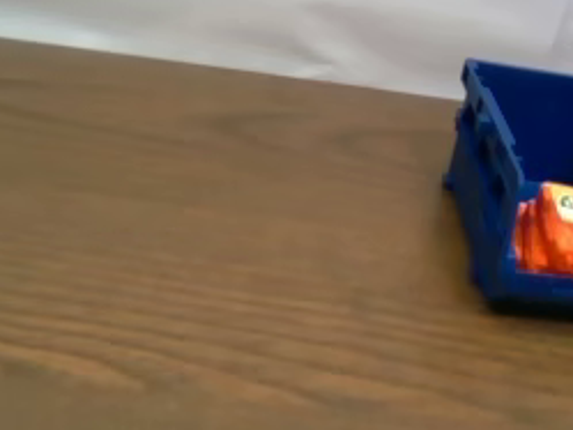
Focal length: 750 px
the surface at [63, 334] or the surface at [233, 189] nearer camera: The surface at [63, 334]
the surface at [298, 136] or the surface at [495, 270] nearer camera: The surface at [495, 270]
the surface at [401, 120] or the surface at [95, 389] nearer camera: The surface at [95, 389]
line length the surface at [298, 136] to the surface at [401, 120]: 94 millimetres
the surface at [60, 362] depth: 326 millimetres
